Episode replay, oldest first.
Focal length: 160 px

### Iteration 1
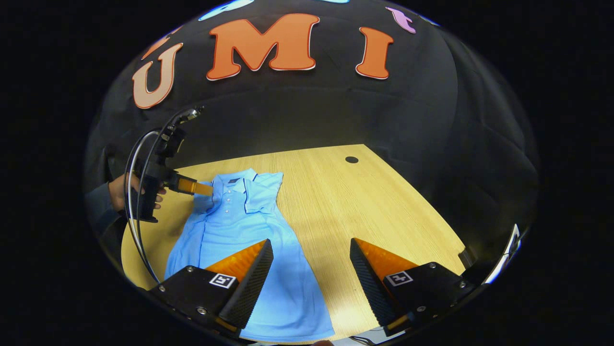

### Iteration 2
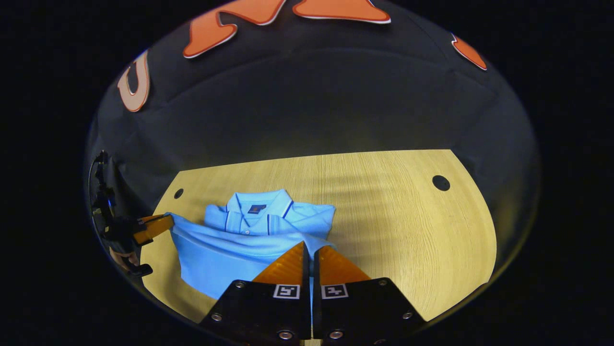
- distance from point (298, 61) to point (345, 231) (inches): 13.2
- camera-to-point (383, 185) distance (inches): 12.2
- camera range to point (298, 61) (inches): 7.0
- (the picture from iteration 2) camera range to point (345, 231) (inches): 9.9
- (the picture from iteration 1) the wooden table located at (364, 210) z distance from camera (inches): 13.7
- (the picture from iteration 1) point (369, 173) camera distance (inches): 19.3
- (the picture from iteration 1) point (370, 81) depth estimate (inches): 17.1
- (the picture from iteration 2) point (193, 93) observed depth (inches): 8.3
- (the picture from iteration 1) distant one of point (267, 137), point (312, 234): point (267, 137)
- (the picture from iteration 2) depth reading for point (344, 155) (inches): 16.0
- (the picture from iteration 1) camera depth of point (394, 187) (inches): 16.6
